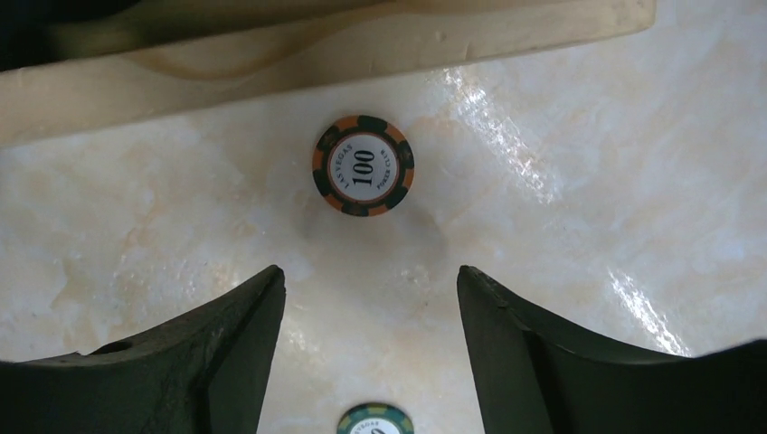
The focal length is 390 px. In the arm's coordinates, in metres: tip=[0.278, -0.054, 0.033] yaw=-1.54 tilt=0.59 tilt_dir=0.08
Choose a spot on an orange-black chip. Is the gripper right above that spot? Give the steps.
Orange-black chip: at (363, 165)
Going straight down, the gripper lands at: (375, 254)
Error right in the picture ≈ -0.005 m
Error up in the picture ≈ 0.038 m
Picture right, in the arm's axes = (cos(yaw), sin(yaw)) = (cos(-1.54), sin(-1.54)) = (0.031, -1.000)
Picture up, in the arm's axes = (-sin(yaw), cos(yaw)) = (1.000, 0.031)
Move = error right * picture right + error up * picture up = -0.005 * (0.031, -1.000) + 0.038 * (1.000, 0.031) = (0.038, 0.006) m
Goal = tip + move = (0.278, -0.054) + (0.038, 0.006) = (0.316, -0.048) m
Length of the move = sqrt(0.038^2 + 0.006^2) = 0.038 m
Lined up (within 0.02 m)? 0.038 >= 0.02, so no
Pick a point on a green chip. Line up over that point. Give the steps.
Green chip: at (371, 418)
Going straight down, the gripper lands at: (375, 254)
Error right in the picture ≈ -0.002 m
Error up in the picture ≈ -0.090 m
Picture right, in the arm's axes = (cos(yaw), sin(yaw)) = (cos(-1.54), sin(-1.54)) = (0.031, -1.000)
Picture up, in the arm's axes = (-sin(yaw), cos(yaw)) = (1.000, 0.031)
Move = error right * picture right + error up * picture up = -0.002 * (0.031, -1.000) + (-0.090) * (1.000, 0.031) = (-0.090, -0.001) m
Goal = tip + move = (0.278, -0.054) + (-0.090, -0.001) = (0.188, -0.055) m
Length of the move = sqrt((-0.090)^2 + (-0.001)^2) = 0.090 m
Lined up to begin with (within 0.02 m)? 0.090 >= 0.02, so no
